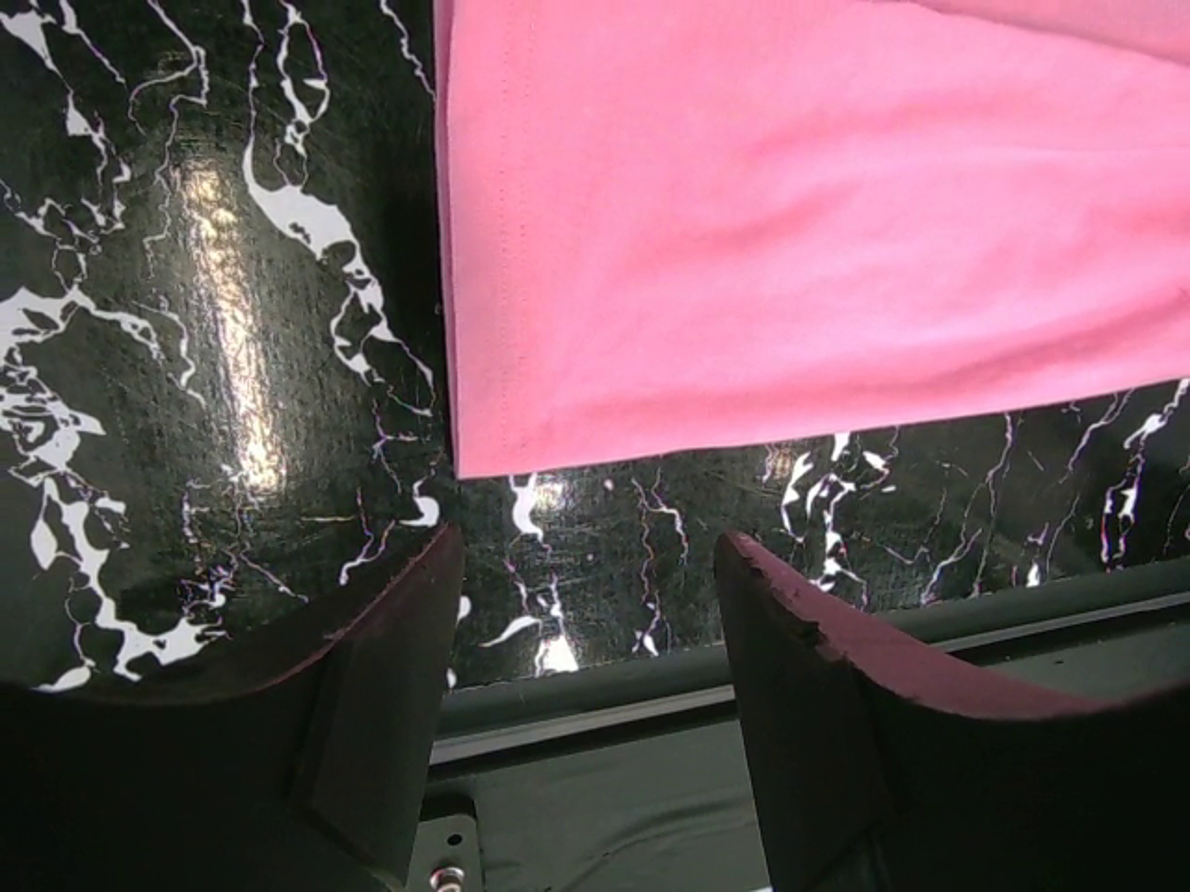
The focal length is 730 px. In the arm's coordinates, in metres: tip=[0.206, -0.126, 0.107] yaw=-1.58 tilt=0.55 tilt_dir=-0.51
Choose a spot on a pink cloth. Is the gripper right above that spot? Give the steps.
Pink cloth: pixel (740, 222)
Spot straight below the gripper: (513, 410)
Offset right in the picture ≈ 0.075 m
Offset up in the picture ≈ 0.056 m
Picture right, in the arm's axes = (cos(yaw), sin(yaw)) = (cos(-1.58), sin(-1.58)) = (-0.009, -1.000)
Picture up, in the arm's axes = (-sin(yaw), cos(yaw)) = (1.000, -0.009)
Move = offset right × picture right + offset up × picture up = 0.075 × (-0.009, -1.000) + 0.056 × (1.000, -0.009) = (0.055, -0.076) m
New position = tip + move = (0.206, -0.126) + (0.055, -0.076) = (0.261, -0.202) m
Length of the move = √(0.055² + (-0.076)²) = 0.094 m
Lined up (within 0.02 m)? 0.094 ≥ 0.02, so no
